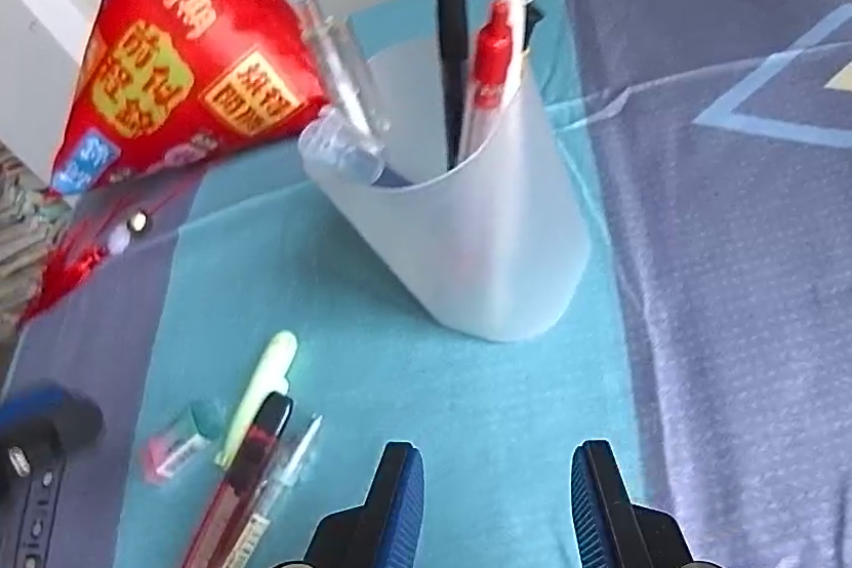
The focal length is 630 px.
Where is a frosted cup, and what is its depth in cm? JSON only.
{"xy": [485, 240], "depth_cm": 19.1}
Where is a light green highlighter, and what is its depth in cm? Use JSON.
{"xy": [269, 379], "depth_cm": 26.2}
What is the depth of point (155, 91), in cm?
30.6
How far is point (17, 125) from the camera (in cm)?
64.9
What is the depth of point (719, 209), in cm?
24.0
